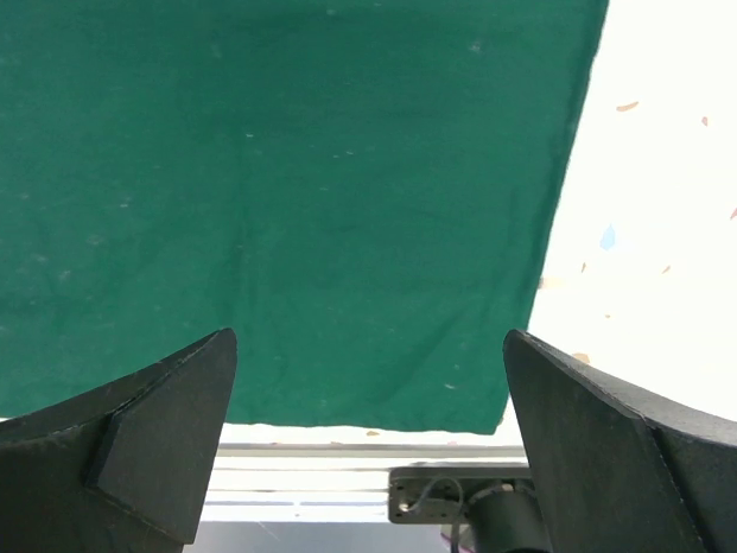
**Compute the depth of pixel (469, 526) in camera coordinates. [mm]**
about 382 mm

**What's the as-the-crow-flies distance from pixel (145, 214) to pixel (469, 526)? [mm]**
about 344 mm

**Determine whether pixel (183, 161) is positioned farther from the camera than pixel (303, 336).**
no

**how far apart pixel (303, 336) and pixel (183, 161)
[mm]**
about 135 mm

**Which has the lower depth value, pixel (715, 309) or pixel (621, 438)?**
pixel (621, 438)

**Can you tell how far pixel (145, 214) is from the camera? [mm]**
about 278 mm

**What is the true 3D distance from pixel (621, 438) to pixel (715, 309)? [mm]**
about 304 mm

